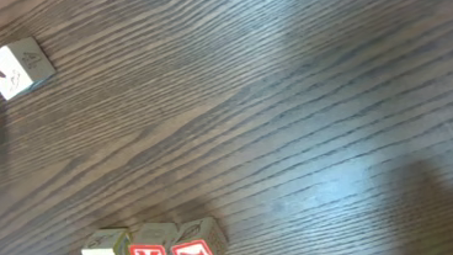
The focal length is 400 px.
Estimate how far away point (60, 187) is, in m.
0.35
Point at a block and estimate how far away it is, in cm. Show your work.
Position in the image: (17, 67)
Endpoints: (4, 47), (31, 87)
Size in pixels = √((31 - 4)² + (87 - 47)²) = 48 px
Actual size ≈ 3.2 cm
Depth = focal length × actual size / size in pixels = 400 × 3.2 / 48 = 26.7 cm
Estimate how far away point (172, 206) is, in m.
0.33
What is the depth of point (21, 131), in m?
0.33
